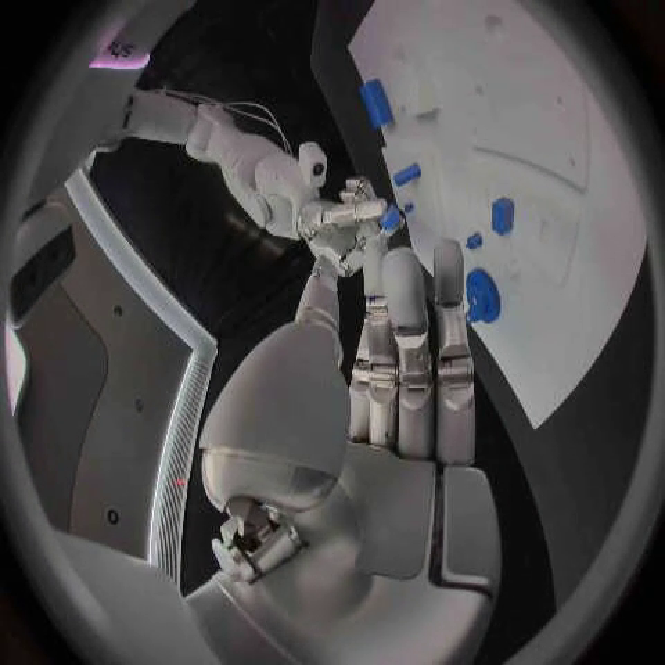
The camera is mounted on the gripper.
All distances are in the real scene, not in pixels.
Pixel (486, 287) lies at a distance from pixel (478, 230) of about 52 millimeters.
As the crow flies, pixel (428, 204) to pixel (495, 261) is 121 millimeters.
Pixel (428, 204) is at a depth of 229 millimeters.
The range from the camera to pixel (486, 287) is 172 millimeters.
Seen from the camera, pixel (481, 238) lies at a depth of 162 millimeters.
Between pixel (495, 261) and pixel (351, 132), the greater distance from the camera belongs to pixel (351, 132).
